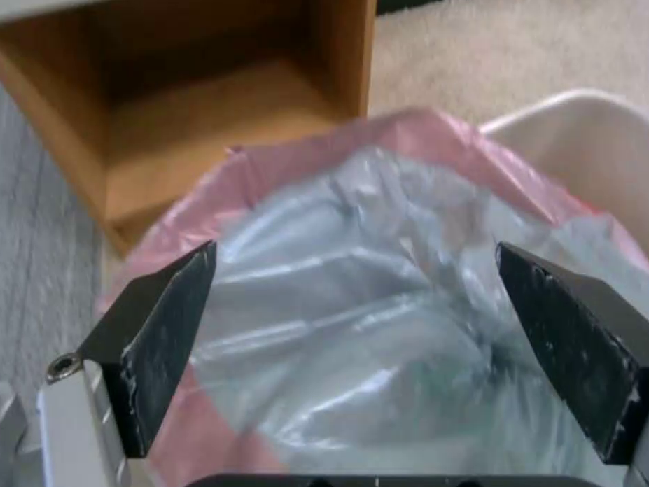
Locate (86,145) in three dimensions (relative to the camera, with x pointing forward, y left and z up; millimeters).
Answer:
(445, 313, 97)

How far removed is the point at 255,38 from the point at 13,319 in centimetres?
50.8

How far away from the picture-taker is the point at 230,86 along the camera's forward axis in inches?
22.84

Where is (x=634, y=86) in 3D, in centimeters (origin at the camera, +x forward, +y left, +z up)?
(71.1, -64.9, 24.7)

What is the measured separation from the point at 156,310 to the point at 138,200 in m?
0.444

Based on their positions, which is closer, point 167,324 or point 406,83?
point 167,324

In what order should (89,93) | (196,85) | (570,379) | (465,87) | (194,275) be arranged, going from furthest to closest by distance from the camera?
(465,87) → (196,85) → (89,93) → (194,275) → (570,379)

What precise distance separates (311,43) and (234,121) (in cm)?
19.7

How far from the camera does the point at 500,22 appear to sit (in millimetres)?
822

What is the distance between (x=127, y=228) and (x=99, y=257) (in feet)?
0.244

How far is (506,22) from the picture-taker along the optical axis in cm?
82.2

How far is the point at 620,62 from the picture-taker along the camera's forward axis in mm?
748

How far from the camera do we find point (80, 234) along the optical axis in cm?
53.3

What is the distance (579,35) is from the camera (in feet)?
2.609

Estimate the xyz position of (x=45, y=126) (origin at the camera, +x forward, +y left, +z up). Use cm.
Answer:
(35.8, 29.6, 9.3)

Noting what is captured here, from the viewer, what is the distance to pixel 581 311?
8.5cm

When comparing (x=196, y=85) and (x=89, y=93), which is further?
(x=196, y=85)

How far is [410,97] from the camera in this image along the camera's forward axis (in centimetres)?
69.3

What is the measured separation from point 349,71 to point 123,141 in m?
0.353

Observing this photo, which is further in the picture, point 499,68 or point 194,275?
point 499,68

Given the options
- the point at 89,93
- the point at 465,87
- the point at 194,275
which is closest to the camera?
the point at 194,275

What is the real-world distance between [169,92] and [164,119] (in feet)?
0.171

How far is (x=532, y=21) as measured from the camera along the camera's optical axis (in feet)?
2.702
